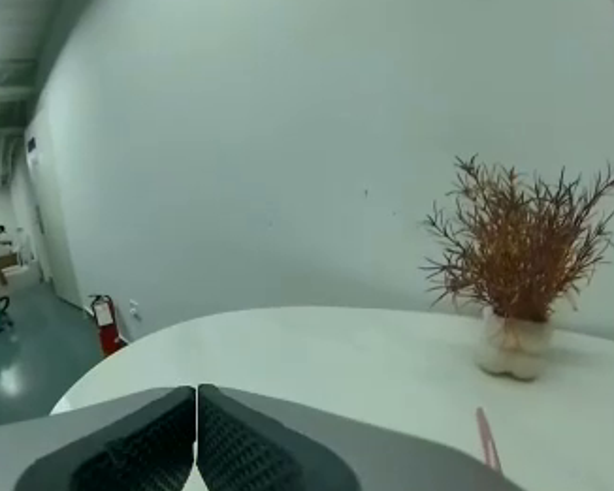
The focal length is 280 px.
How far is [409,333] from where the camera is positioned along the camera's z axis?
0.49 metres

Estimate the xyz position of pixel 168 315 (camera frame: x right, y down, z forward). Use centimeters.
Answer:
(-59.3, 31.7, 113.4)

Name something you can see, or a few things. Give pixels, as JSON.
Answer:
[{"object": "pink pen", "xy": [486, 439]}]

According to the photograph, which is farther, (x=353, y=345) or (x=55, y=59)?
(x=55, y=59)

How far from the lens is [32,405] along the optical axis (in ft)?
3.25

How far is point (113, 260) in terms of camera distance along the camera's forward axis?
1361mm

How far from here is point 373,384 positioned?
0.37m

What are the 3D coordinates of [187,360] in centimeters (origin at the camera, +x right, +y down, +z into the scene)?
(-18.0, 18.7, 40.7)

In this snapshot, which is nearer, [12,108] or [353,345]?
[353,345]

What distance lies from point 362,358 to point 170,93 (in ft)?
3.07

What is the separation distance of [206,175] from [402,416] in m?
0.76

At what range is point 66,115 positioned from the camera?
1375 mm

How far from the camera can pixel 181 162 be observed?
0.86 m

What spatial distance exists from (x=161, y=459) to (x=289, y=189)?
25.30 inches

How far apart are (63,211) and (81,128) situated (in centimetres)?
101.2

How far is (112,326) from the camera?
4.804 feet

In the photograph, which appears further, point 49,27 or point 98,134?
point 49,27

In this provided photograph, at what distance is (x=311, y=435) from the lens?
70 mm
